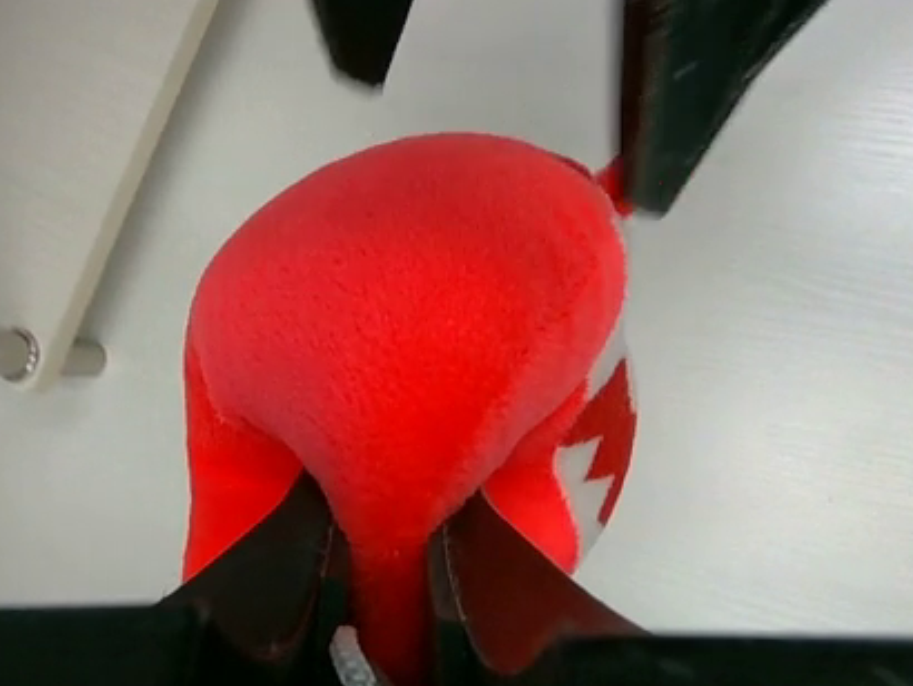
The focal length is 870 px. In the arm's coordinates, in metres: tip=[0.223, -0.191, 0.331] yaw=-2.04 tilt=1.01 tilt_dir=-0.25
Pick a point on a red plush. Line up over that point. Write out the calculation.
Red plush: at (401, 332)
Going straight down, the gripper lands at: (601, 440)
Error right in the image: about 0.015 m (measured in the arm's xy plane; from this camera angle, the point appears left of the landing spot)
Error up in the image: about 0.017 m
Image right, in the arm's axes = (cos(yaw), sin(yaw)) = (cos(-2.04), sin(-2.04)) = (-0.452, -0.892)
Image up, in the arm's axes = (-sin(yaw), cos(yaw)) = (0.892, -0.452)
Move = error right * image right + error up * image up = 0.015 * (-0.452, -0.892) + 0.017 * (0.892, -0.452) = (0.008, -0.021) m
Goal = tip + move = (0.223, -0.191) + (0.008, -0.021) = (0.231, -0.212) m
Length of the move = sqrt(0.008^2 + (-0.021)^2) = 0.022 m
Lined up already (within 0.02 m)? 0.022 >= 0.02, so no
